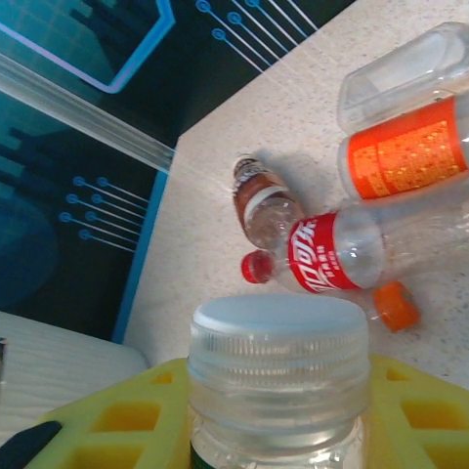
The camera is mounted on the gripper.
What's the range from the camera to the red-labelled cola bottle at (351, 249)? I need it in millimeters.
253 millimeters.
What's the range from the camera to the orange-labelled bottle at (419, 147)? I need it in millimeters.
238 millimeters.
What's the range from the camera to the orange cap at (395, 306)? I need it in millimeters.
239 millimeters.
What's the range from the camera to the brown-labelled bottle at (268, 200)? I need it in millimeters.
335 millimeters.
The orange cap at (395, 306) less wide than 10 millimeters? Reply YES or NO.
NO.
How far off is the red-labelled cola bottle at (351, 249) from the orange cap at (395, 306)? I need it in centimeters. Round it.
I get 5 centimeters.
